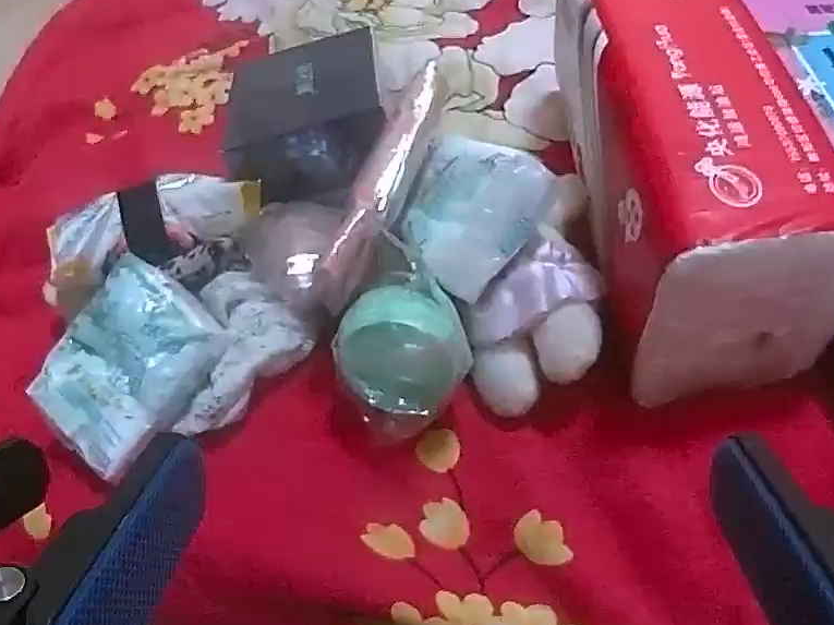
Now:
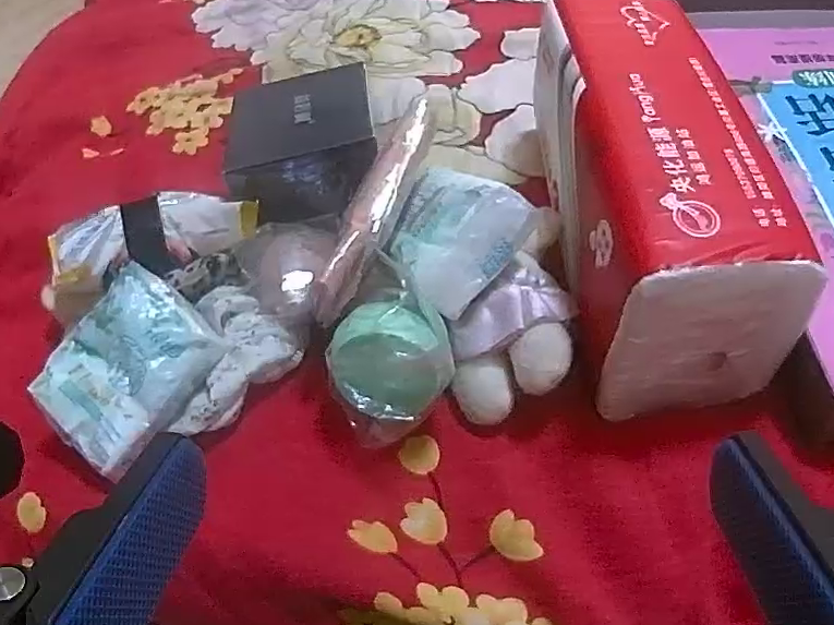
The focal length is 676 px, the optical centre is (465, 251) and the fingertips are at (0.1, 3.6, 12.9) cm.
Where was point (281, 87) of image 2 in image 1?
[285, 58]
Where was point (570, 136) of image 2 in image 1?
[593, 98]
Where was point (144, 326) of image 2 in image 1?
[141, 321]
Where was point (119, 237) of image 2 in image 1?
[117, 226]
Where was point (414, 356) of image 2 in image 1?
[426, 346]
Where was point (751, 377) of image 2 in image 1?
[798, 356]
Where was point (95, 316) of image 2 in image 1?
[91, 312]
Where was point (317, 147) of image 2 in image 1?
[320, 120]
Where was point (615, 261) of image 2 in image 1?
[646, 235]
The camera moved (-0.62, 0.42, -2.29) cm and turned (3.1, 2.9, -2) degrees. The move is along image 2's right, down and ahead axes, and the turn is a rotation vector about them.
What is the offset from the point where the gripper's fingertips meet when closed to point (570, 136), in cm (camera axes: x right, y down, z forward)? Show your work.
Match in image 1: (593, 98)
Lens distortion: small
Corrected for the turn = (593, 98) rotated by (-3.1, -2.9, 2) degrees = (561, 141)
Disparity in x = 561 - 570 = -9 px, too small to triangulate
Depth: about 26.8 cm
Right of the camera = (x - centre x) * depth / focal length = (570 - 465) * 26.8 / 676 = 4.2 cm
Down from the camera = (y - centre y) * depth / focal length = (136 - 251) * 26.8 / 676 = -4.6 cm
From the fingertips = (right, down, depth) - fingertips = (4.2, -4.6, 26.8) - (0.1, 3.6, 12.9) = (4.1, -8.2, 13.9) cm
If I closed now, would that point be between the fingertips? no
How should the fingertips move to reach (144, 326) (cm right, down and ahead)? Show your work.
Match in image 1: (141, 321)
Lens distortion: large, but it has little effect on this depth
Corrected for the turn = (141, 321) rotated by (-3.1, -2.9, 2) degrees = (92, 348)
Disparity in x = 92 - 144 = -52 px
Pixels from centre = 92 - 465 = -373 px
Depth = (focal length * move right - pixels from centre * move ahead) / disparity = (676 * (-0.62) - (-373) * (-2.29)) / (-52) = (-419.12 - 854.17) / (-52) = -1273.29 / (-52) = 24.5 cm
Right of the camera: about -12.8 cm
Down from the camera: about 3.0 cm
From the fingertips = (right, down, depth) - fingertips = (-12.8, 3.0, 24.5) - (0.1, 3.6, 12.9) = (-12.9, -0.6, 11.6) cm
If I closed now, would that point be between the fingertips? no
